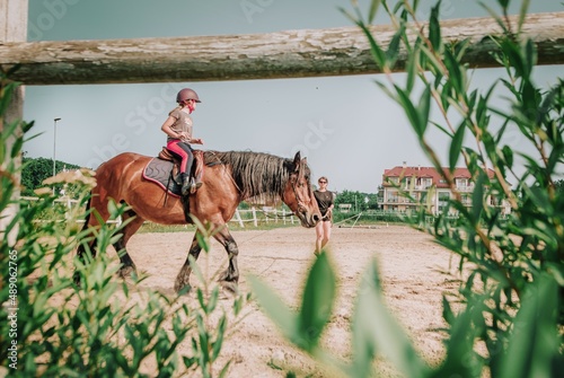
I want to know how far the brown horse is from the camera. The depth is 4.74 m.
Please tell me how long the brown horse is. around 2.28 m
